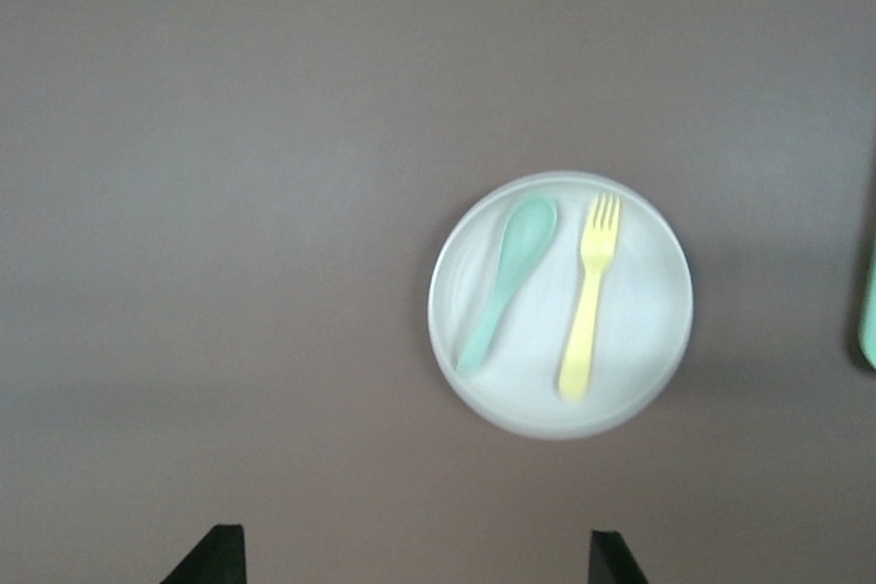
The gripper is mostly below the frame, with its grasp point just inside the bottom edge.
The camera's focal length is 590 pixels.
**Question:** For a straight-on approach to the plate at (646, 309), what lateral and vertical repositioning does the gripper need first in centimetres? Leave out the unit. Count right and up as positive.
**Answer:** [16.1, 6.2]

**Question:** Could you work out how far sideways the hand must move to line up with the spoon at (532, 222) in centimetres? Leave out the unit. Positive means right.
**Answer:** 6.9

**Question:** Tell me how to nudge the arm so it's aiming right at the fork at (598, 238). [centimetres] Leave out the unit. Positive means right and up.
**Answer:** [12.0, 11.6]

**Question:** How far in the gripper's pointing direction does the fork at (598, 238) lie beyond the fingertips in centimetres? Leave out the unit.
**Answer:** 29.4

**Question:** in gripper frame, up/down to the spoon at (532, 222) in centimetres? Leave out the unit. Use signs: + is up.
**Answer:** 12.9

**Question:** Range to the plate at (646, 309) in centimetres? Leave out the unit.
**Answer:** 45.9

